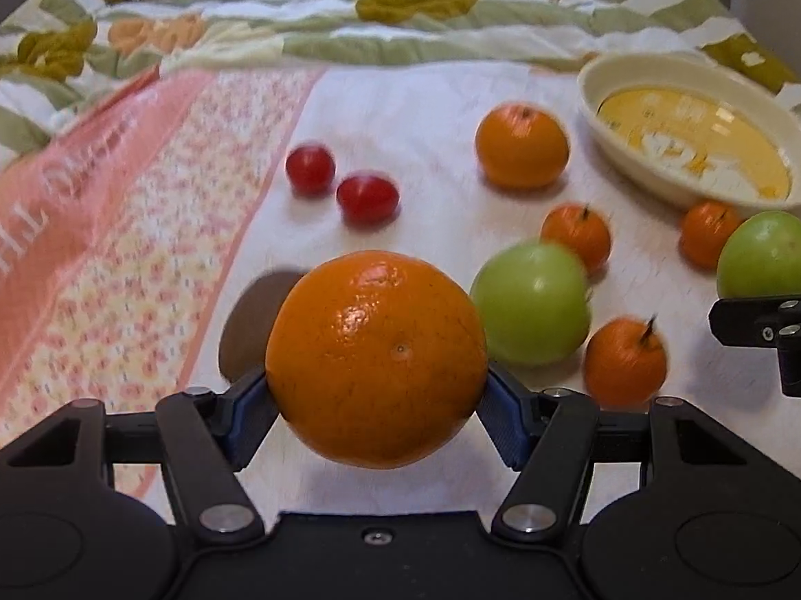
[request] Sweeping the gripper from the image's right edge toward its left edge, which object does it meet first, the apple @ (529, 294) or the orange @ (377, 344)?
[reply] The apple
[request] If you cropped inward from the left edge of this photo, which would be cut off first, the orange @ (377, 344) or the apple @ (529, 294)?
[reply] The orange
